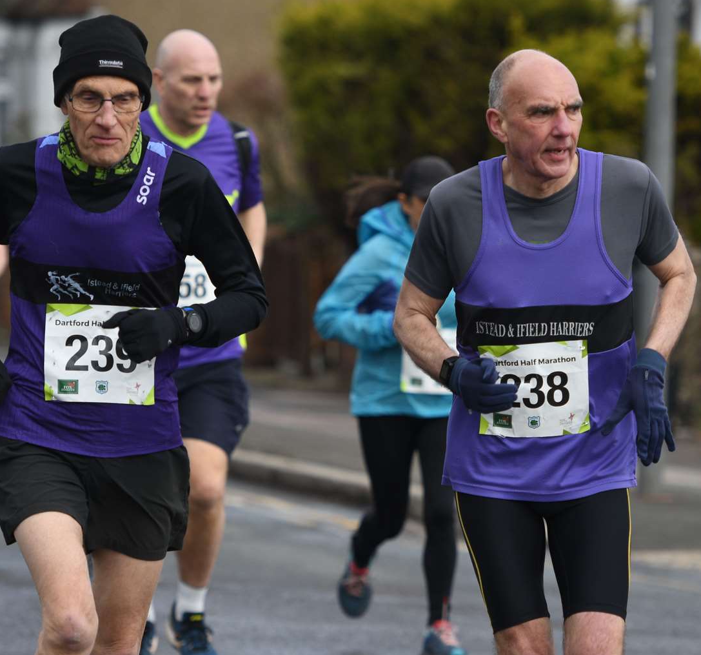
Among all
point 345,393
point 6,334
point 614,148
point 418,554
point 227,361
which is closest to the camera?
point 227,361

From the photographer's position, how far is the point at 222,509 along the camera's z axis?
12032mm

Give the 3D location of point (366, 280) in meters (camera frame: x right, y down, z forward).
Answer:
(0.07, -0.20, 13.25)

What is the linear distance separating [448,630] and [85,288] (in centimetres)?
478

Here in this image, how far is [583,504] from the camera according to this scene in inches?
329

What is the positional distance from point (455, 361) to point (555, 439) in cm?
36

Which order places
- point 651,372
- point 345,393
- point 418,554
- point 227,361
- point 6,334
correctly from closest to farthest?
1. point 651,372
2. point 227,361
3. point 418,554
4. point 345,393
5. point 6,334

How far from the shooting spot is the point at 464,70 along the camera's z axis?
32.8 m

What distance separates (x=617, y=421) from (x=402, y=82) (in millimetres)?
25752

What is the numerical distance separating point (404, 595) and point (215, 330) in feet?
25.6

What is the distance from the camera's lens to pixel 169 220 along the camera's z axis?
8.40 metres

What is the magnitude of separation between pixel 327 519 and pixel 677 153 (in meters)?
12.4

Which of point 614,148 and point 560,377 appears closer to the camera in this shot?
point 560,377

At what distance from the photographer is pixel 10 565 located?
16.3m

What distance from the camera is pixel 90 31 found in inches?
326

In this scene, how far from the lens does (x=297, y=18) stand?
120 feet

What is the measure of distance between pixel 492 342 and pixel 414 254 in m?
0.44

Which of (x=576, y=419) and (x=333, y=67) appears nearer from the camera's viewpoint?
(x=576, y=419)

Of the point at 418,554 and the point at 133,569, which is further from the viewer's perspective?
the point at 418,554

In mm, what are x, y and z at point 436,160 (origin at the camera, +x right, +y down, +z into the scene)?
(357, -696, 13171)

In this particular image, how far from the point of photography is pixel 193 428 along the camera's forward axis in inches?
468

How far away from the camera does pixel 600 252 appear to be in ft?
27.3

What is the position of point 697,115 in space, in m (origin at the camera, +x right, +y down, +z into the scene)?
(3.53, -2.15, 32.16)
